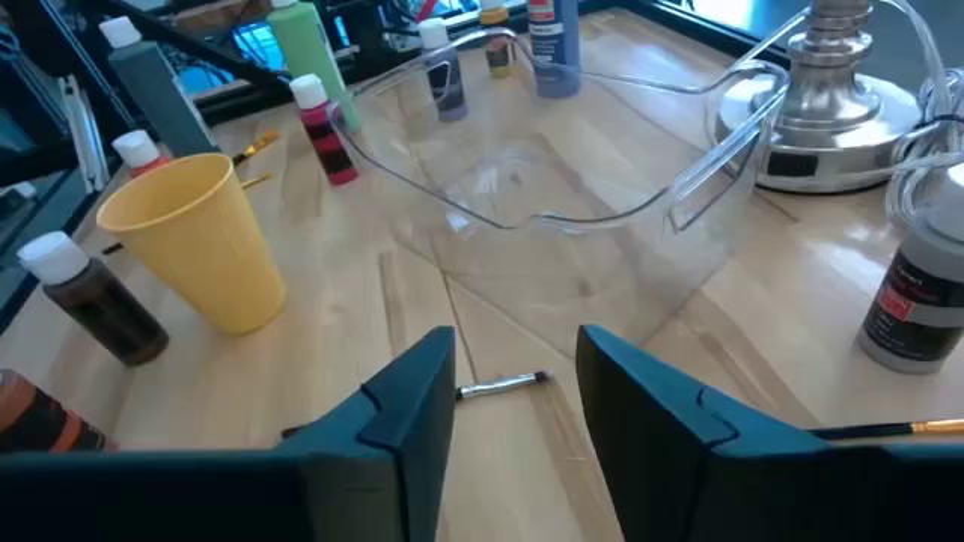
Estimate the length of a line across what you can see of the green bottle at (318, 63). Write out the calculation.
Real span ~ 4.9 cm
Edges: (291, 75), (334, 56)
Span in pixels = sqrt((334 - 291)**2 + (75 - 56)**2) = 47 px
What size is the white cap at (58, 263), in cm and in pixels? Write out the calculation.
Real span ~ 3.1 cm
Edges: (34, 239), (72, 277)
Span in pixels = sqrt((72 - 34)**2 + (277 - 239)**2) = 54 px
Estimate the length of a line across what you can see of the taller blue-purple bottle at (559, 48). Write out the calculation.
Real span ~ 4.7 cm
Edges: (532, 48), (579, 48)
Span in pixels = 579 - 532 = 47 px
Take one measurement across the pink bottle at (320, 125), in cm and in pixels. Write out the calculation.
Real span ~ 10.1 cm
Edges: (301, 76), (343, 182)
Span in pixels = sqrt((343 - 301)**2 + (182 - 76)**2) = 114 px
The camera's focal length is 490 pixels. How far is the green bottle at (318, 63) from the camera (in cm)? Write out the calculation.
Distance = focal length * real span / span in pixels = 490 * 4.9 / 47 = 51.1 cm
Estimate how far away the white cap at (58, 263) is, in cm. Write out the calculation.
Distance = focal length * real span / span in pixels = 490 * 3.1 / 54 = 28.1 cm
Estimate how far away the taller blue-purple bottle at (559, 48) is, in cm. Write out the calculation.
Distance = focal length * real span / span in pixels = 490 * 4.7 / 47 = 49.0 cm
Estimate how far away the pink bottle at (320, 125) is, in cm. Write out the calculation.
Distance = focal length * real span / span in pixels = 490 * 10.1 / 114 = 43.4 cm
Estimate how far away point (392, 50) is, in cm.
67.9
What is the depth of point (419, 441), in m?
0.067
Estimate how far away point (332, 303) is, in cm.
35.1
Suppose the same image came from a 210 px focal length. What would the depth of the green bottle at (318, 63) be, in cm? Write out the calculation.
Distance = focal length * real span / span in pixels = 210 * 4.9 / 47 = 21.9 cm
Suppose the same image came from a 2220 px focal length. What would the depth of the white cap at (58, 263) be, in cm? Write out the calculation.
Distance = focal length * real span / span in pixels = 2220 * 3.1 / 54 = 127.4 cm
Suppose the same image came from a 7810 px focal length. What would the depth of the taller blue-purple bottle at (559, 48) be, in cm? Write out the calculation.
Distance = focal length * real span / span in pixels = 7810 * 4.7 / 47 = 781.0 cm
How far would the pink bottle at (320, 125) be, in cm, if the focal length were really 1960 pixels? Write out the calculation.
Distance = focal length * real span / span in pixels = 1960 * 10.1 / 114 = 173.6 cm
